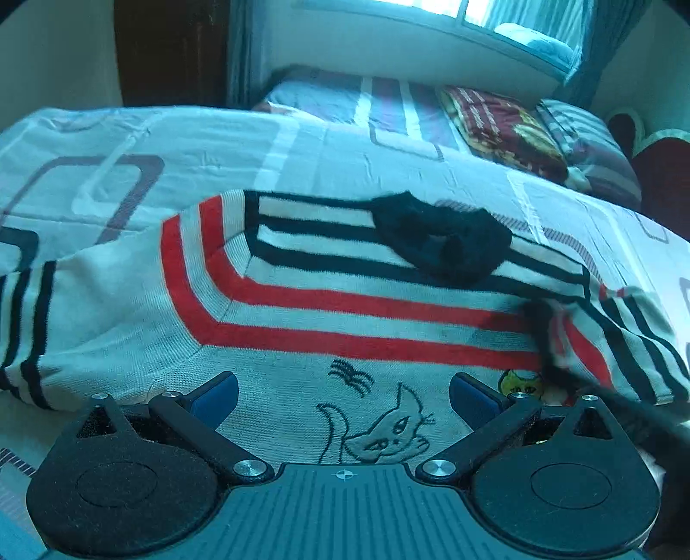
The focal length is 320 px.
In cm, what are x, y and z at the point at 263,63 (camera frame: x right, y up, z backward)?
(-45.2, 125.2, -131.4)

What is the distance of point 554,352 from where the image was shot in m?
0.24

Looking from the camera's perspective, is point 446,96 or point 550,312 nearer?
point 550,312

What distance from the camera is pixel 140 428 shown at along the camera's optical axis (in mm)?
79

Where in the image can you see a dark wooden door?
[172, 47]

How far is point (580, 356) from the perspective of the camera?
0.24m

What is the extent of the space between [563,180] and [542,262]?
1.17 meters

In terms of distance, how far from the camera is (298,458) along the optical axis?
0.554 ft

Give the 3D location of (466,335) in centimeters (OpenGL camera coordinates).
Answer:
(9.4, -2.8, -24.3)

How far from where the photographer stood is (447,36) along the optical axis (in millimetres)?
1241

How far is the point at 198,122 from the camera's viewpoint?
37.4 cm

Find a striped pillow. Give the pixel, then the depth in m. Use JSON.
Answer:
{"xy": [591, 142], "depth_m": 1.025}

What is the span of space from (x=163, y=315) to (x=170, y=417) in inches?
5.84

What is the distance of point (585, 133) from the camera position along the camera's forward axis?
106.2 centimetres

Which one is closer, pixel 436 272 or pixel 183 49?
pixel 436 272

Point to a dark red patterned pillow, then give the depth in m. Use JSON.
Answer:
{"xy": [500, 125], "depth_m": 1.053}

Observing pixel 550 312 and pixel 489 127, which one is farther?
pixel 489 127

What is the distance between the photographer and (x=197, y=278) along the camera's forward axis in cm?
22.6

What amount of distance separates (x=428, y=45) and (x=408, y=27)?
0.498ft

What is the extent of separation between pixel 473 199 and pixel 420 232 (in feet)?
0.42
